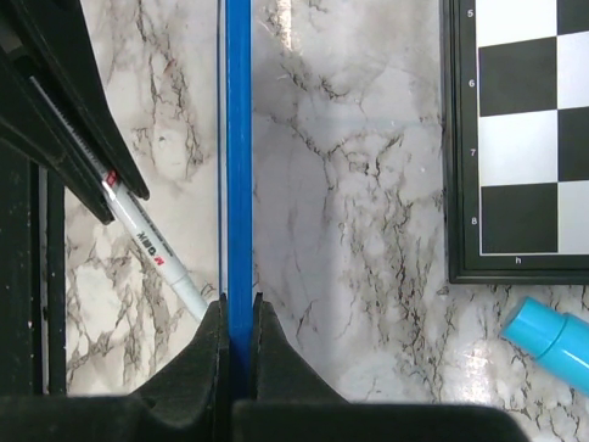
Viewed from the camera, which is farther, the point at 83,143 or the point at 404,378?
the point at 404,378

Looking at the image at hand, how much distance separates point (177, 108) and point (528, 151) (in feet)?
0.716

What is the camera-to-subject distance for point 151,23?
33.5 cm

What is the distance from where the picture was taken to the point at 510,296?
0.269 meters

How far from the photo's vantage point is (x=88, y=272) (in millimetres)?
352

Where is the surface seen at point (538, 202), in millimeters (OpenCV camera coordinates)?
(122, -9, 247)

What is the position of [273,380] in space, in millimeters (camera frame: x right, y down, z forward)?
(-4, 29, 86)

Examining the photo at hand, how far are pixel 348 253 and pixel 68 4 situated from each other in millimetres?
202

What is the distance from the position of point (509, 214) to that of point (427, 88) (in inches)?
3.39

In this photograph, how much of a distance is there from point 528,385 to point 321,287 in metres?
0.128

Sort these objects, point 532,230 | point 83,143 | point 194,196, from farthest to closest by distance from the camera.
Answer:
point 194,196
point 532,230
point 83,143

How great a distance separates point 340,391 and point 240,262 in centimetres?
21.5

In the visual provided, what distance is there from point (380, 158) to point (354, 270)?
0.225ft

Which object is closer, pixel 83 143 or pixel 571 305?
pixel 83 143

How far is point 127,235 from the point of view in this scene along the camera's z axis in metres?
0.342

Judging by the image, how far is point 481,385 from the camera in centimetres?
27.3

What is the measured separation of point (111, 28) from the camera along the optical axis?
345 millimetres

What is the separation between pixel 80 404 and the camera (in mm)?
34

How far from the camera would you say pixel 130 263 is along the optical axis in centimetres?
34.0

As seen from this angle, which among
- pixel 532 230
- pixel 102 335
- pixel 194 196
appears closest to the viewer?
pixel 532 230

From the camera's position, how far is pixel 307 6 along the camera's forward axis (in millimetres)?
303

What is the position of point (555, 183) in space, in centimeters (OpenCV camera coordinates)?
(12.9, -1.8, 24.4)

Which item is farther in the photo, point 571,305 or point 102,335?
point 102,335
